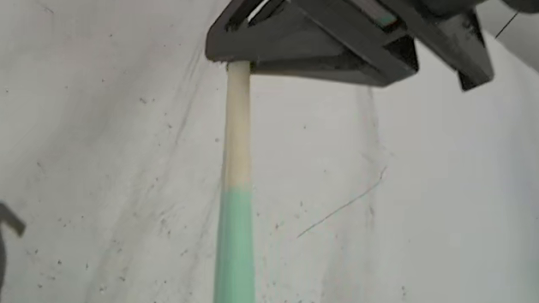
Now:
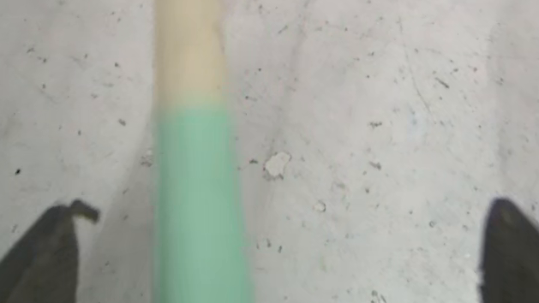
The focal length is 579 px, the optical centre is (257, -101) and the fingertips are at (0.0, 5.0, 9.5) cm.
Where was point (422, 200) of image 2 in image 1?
out of view
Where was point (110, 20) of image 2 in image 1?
[58, 225]
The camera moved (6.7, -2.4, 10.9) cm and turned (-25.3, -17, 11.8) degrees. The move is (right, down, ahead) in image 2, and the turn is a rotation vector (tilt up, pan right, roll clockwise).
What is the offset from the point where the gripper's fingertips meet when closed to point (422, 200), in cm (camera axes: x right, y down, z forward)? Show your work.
Match in image 1: out of view, so can't triangulate
Depth by eye ~ 19.1 cm
Right of the camera ~ 5.4 cm
Down from the camera ~ 9.3 cm
Offset = (right, down, depth) - fingertips = (5.4, 9.3, 19.1) - (0.0, 5.0, 9.5) = (5.4, 4.3, 9.6) cm
Between the fingers? no
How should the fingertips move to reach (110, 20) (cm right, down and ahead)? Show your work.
Match in image 1: (58, 225)
Lens distortion: small
Corrected for the turn = (58, 225) rotated by (25.3, 17, -11.8) degrees = (286, -55)
Shift in x = 286 - 110 = 176 px
Pixels from centre = 286 - 257 = 29 px
Depth = (focal length * move right - pixels from centre * move ahead) / shift = (579 * 6.7 - 29 * 10.9) / 176 = (3879.3 - 316.1) / 176 = 3563.2 / 176 = 20.2 cm
Right of the camera ~ -5.1 cm
Down from the camera ~ 4.0 cm
Offset = (right, down, depth) - fingertips = (-5.1, 4.0, 20.2) - (0.0, 5.0, 9.5) = (-5.1, -1.0, 10.7) cm
Between the fingers? no
